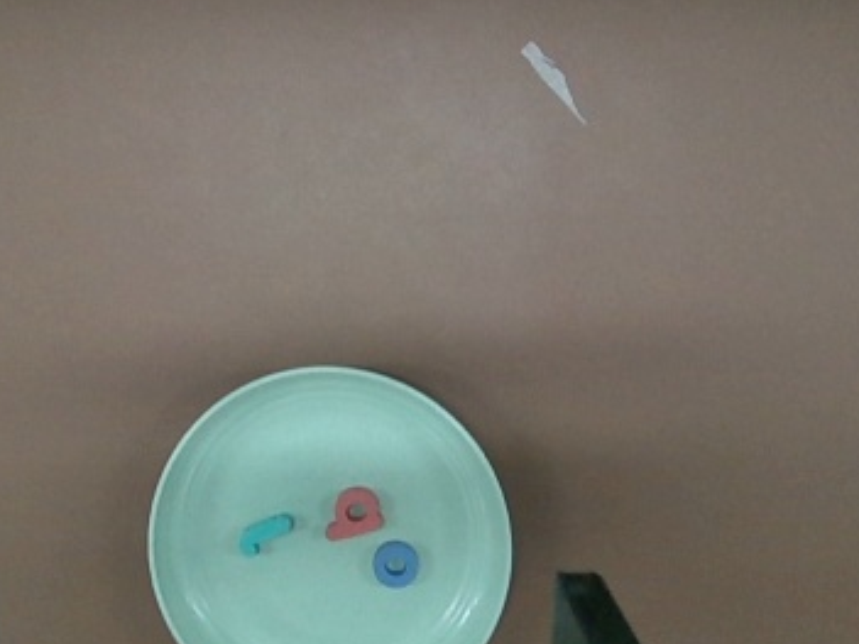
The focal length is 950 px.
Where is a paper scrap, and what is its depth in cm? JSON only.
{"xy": [542, 64], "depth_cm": 52.6}
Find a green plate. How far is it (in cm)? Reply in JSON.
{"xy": [292, 628], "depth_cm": 53.3}
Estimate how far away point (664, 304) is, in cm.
52.2
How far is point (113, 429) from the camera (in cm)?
54.7
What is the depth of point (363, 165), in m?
0.534
